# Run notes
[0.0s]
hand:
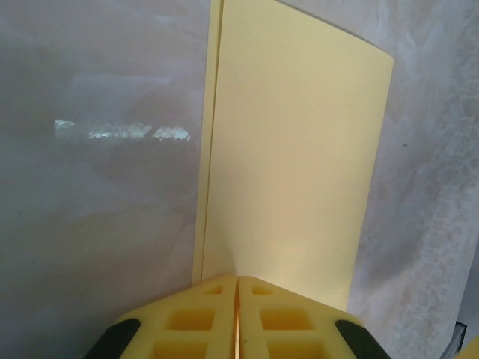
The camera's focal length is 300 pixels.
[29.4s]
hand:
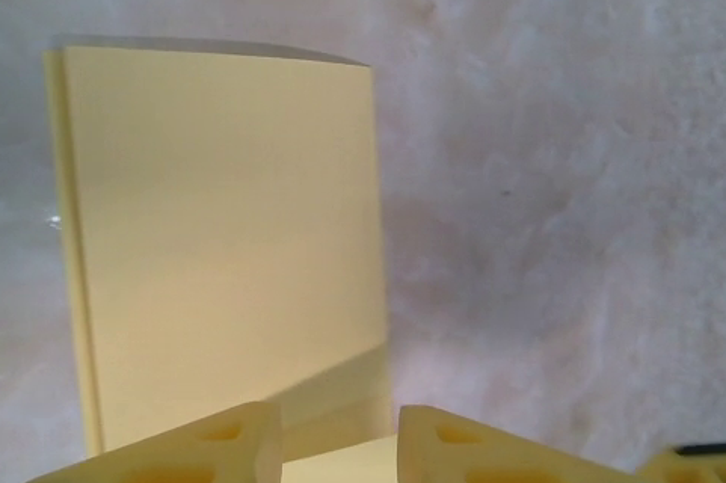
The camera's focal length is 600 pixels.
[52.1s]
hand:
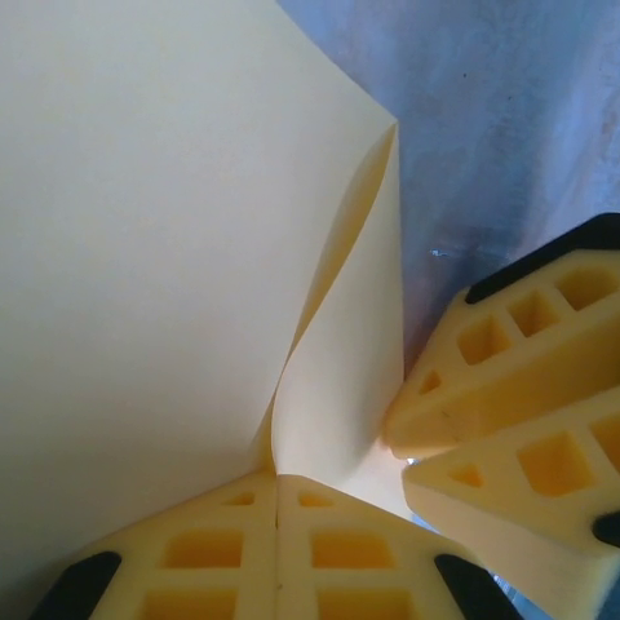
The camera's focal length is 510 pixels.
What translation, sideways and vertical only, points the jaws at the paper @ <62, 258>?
left by 2.3 cm; up by 5.3 cm

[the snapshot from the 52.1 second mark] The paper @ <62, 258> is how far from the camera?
5.4 cm

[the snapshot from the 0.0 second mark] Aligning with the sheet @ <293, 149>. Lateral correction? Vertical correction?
right by 1.9 cm; up by 3.8 cm

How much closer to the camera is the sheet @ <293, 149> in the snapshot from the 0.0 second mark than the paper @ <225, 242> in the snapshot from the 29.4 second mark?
5.4 cm

